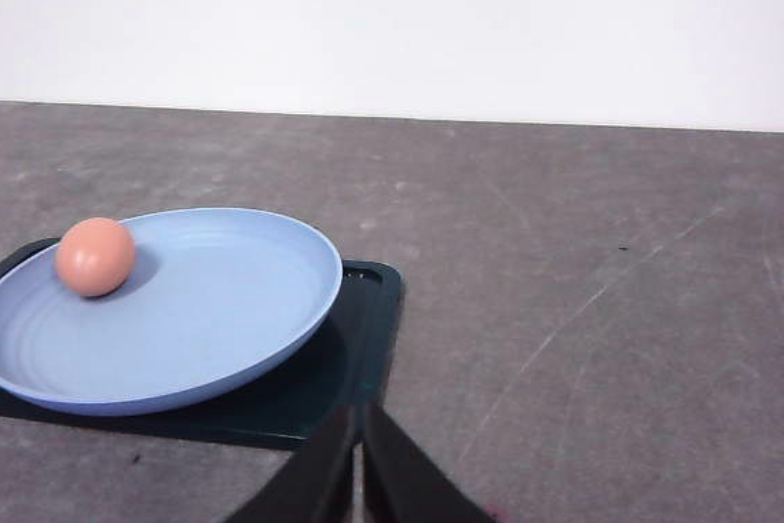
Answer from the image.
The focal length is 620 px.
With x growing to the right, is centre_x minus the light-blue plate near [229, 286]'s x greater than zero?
yes
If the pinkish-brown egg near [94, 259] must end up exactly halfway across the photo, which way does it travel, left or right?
right
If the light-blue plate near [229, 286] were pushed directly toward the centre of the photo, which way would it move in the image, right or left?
right
